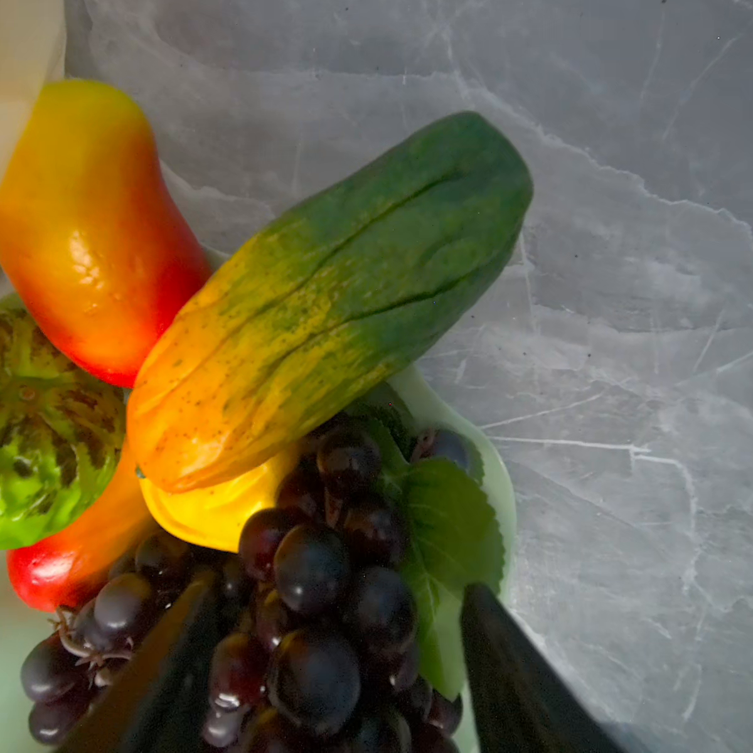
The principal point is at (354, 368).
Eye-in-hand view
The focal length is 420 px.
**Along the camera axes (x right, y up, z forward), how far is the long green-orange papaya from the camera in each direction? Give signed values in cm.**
0.1, 1.7, 9.7

